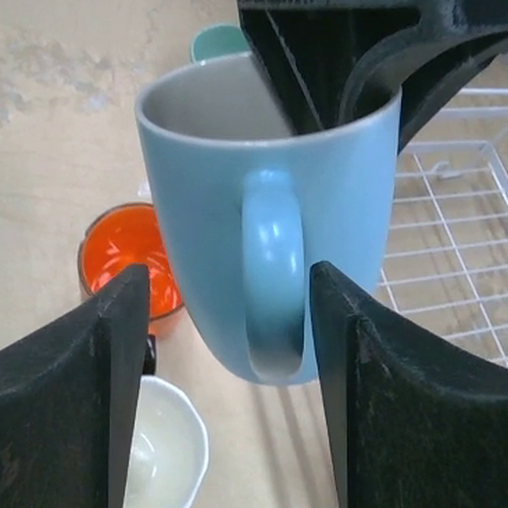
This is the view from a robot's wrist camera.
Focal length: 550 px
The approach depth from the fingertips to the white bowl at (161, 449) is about 0.029 m.
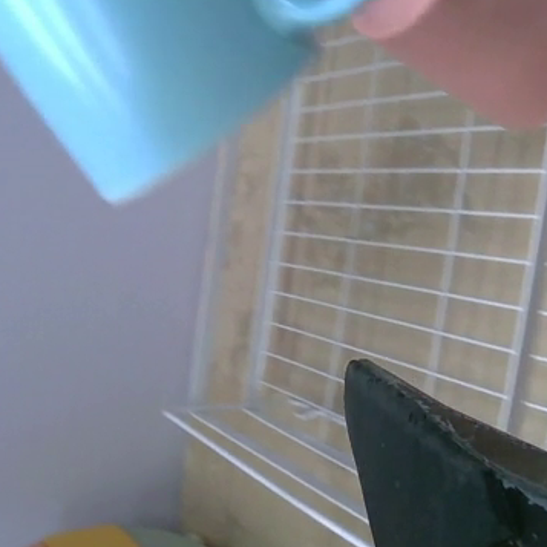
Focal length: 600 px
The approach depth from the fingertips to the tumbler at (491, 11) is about 0.186 m.
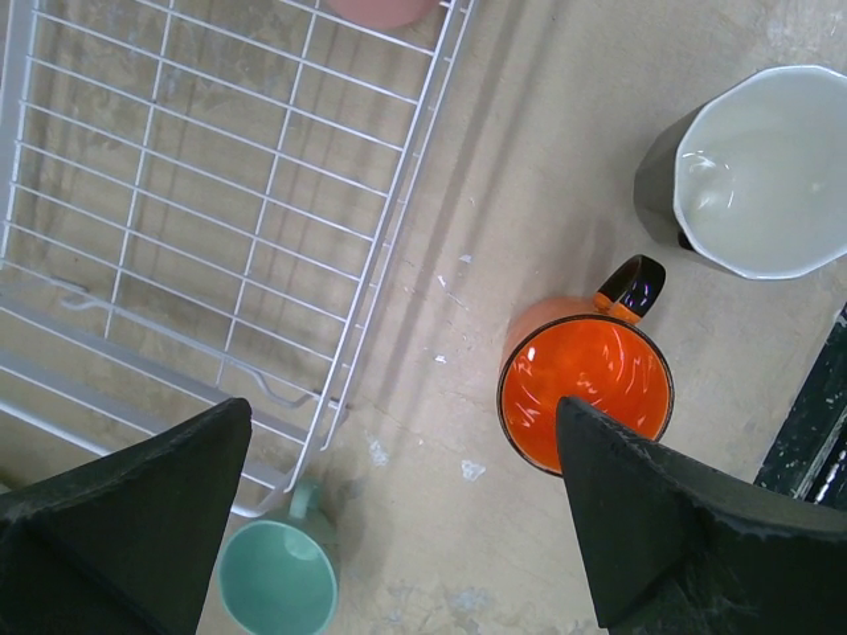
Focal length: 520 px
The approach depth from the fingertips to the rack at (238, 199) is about 0.224 m.
